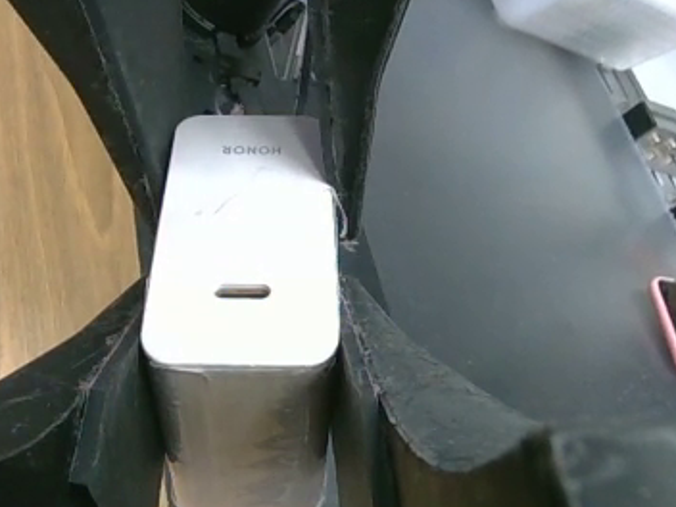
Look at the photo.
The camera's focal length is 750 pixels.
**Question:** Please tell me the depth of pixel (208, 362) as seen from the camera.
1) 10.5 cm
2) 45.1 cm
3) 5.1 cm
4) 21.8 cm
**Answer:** 1) 10.5 cm

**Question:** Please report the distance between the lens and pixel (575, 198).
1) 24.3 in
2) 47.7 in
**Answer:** 1) 24.3 in

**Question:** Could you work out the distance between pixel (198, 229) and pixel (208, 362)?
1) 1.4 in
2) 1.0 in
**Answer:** 2) 1.0 in

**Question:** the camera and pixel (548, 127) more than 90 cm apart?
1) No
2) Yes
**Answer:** 1) No

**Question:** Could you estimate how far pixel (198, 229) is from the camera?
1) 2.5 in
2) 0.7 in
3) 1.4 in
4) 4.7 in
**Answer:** 4) 4.7 in

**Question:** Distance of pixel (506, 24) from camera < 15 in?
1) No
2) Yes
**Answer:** 1) No

